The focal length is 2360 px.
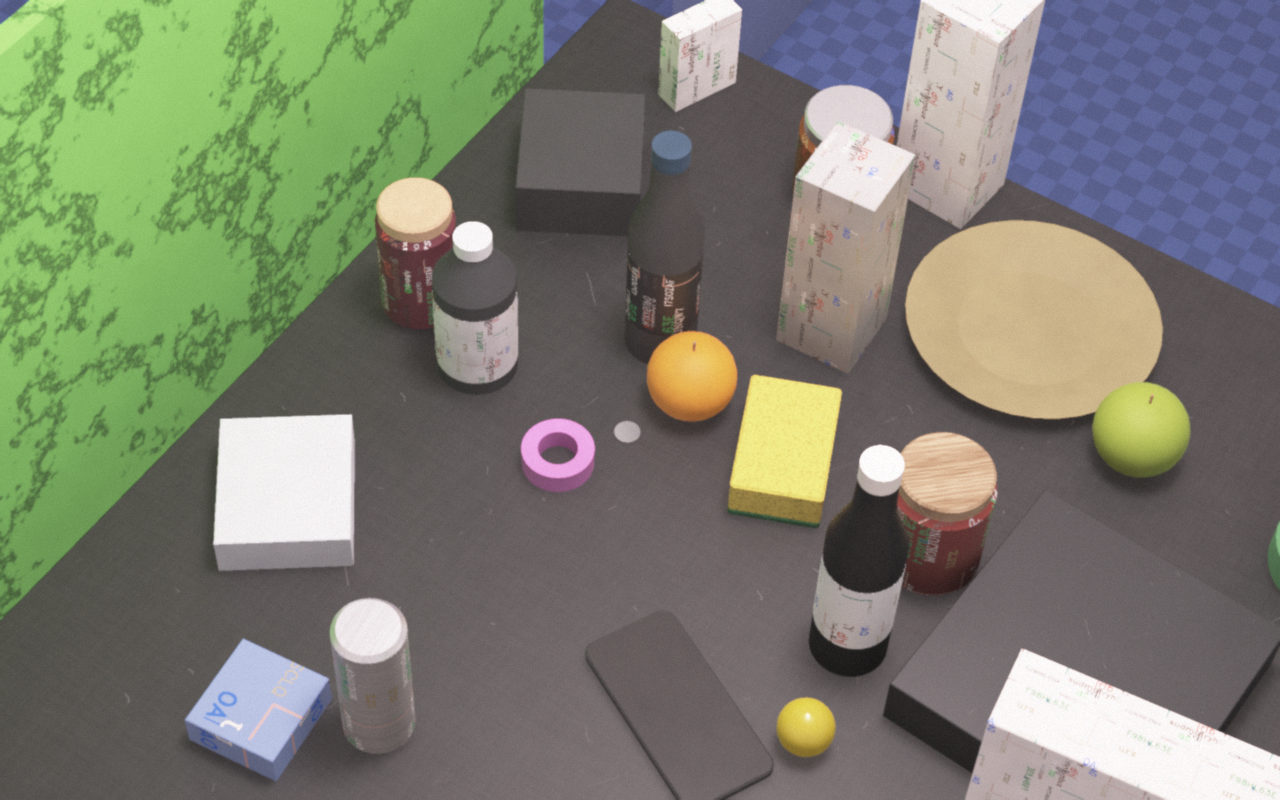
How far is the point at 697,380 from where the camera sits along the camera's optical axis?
1.858 meters

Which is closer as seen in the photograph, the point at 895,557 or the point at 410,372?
the point at 895,557

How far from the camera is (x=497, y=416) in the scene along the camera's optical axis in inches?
75.01

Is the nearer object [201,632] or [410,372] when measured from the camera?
[201,632]

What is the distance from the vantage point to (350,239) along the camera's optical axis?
218.1cm

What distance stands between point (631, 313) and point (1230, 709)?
562mm

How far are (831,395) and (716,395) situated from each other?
9.3cm

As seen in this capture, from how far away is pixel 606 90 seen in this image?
2.133m

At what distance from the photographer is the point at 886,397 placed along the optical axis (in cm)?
192.9

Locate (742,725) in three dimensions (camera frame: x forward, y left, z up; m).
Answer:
(1.729, -0.075, -0.238)

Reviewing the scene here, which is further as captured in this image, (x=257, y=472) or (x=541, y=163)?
(x=541, y=163)

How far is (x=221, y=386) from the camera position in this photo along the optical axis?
2.097 meters

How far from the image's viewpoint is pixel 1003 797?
1.461m

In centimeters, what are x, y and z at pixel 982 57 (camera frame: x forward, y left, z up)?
(189.0, -27.4, 27.4)

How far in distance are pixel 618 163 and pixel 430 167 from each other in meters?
0.312

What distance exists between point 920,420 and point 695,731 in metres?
0.350

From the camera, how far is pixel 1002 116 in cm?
197.2
